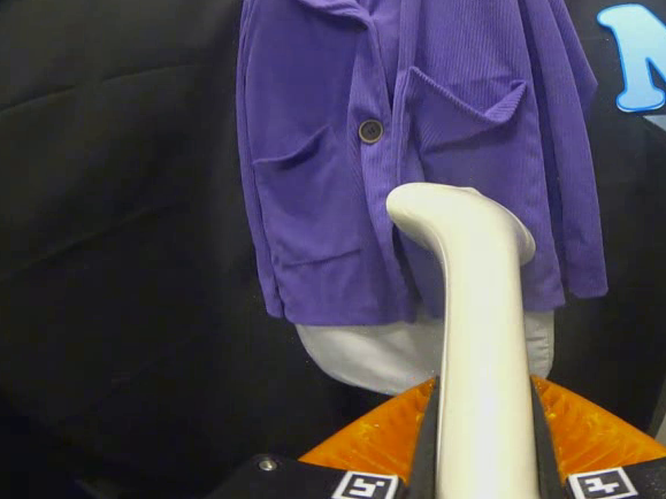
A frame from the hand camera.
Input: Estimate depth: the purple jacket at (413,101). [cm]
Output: It's 27.3 cm away.
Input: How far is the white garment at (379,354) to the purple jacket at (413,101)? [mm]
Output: I get 305 mm.
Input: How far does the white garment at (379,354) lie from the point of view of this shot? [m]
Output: It's roughly 0.414 m from the lens.
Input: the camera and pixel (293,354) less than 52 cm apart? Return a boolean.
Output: False
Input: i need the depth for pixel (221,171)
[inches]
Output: Roughly 38.0 in.
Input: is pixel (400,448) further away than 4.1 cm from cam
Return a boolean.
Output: True
